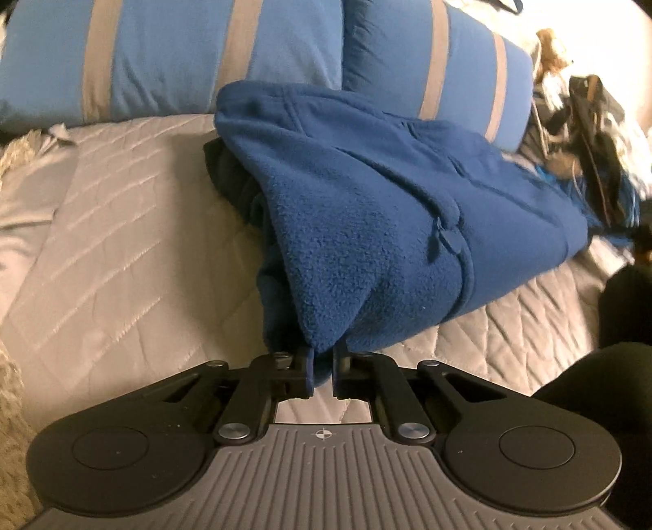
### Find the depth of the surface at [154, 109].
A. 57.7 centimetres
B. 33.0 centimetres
B

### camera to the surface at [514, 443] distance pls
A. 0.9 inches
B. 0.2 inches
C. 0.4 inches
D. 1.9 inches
D

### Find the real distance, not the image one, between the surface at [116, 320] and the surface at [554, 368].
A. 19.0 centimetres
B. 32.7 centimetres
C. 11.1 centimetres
B

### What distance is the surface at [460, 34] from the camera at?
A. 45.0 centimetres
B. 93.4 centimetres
A

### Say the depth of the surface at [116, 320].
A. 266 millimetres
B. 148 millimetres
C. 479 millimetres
B

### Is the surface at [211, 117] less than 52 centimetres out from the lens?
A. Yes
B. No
A

